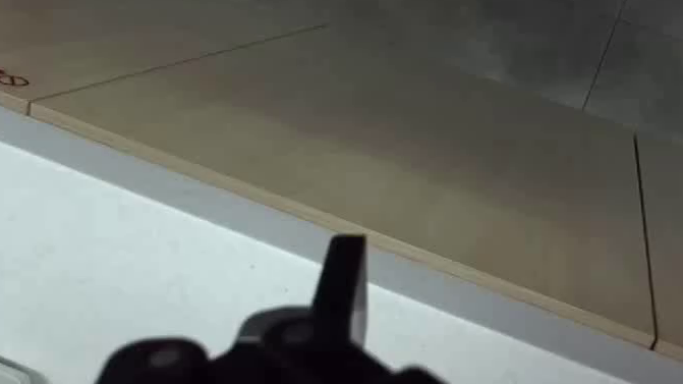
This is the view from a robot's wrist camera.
Prompt: How far back from the lens is the spot at [127, 33]? Reply in plain English.
Response: Somewhere near 32.4 inches.

Prompt: Need depth of the spot at [480, 121] from the camera. Reply in plain English.
Response: It's roughly 33.7 inches from the lens.

Prompt: Which one is more distant from the lens: the spot at [628, 102] or the spot at [118, 330]? Reply in plain English.
Response: I'd go with the spot at [628, 102].

Prompt: Which is farther out, the spot at [379, 159] or the spot at [517, 354]? Reply in plain English.
Response: I think the spot at [379, 159].

Prompt: The spot at [13, 214]: less than 40 inches from camera? Answer yes or no.
Response: Yes.

